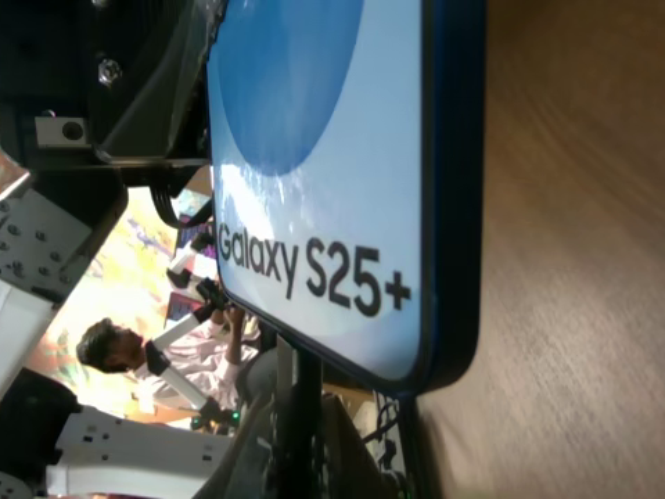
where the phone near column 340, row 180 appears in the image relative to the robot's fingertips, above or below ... above
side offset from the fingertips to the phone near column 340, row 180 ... right: 0.2 inches
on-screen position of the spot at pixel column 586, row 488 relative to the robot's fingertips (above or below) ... below
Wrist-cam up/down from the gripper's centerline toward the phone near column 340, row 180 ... up
